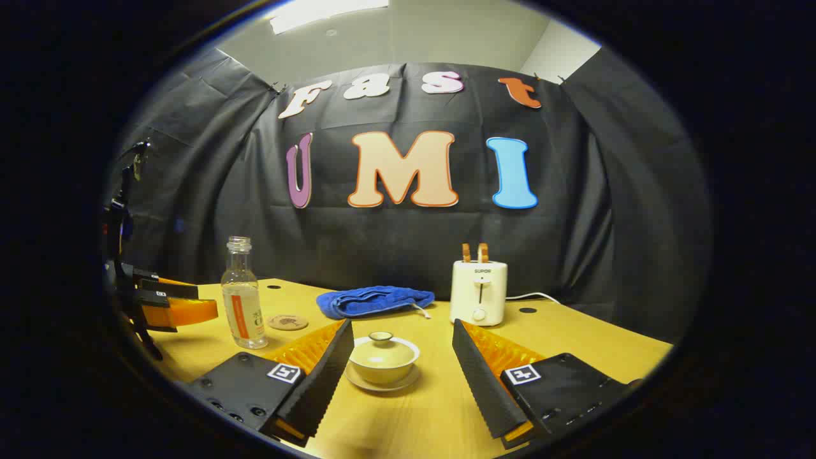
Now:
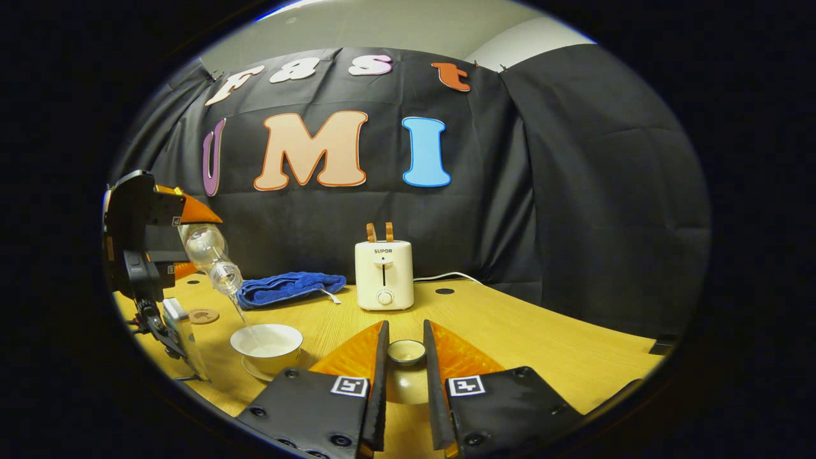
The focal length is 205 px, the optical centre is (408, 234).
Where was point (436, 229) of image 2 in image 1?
[524, 250]
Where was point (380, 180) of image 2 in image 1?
[471, 200]
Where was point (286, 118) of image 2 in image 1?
[374, 137]
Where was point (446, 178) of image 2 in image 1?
[533, 200]
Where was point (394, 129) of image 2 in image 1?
[480, 149]
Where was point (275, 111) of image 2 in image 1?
[360, 128]
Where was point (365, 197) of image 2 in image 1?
[457, 217]
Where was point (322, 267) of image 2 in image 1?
[412, 282]
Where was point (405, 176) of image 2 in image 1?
[495, 197]
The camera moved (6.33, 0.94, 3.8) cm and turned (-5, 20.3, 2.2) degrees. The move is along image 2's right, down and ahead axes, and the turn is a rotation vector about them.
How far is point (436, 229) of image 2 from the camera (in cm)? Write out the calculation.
Match in image 1: (524, 250)
Lens distortion: too large to triangulate
Estimated depth ≈ 69.7 cm
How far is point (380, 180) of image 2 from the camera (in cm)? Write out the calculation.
Match in image 1: (471, 200)
Lens distortion: too large to triangulate
Estimated depth ≈ 66.6 cm
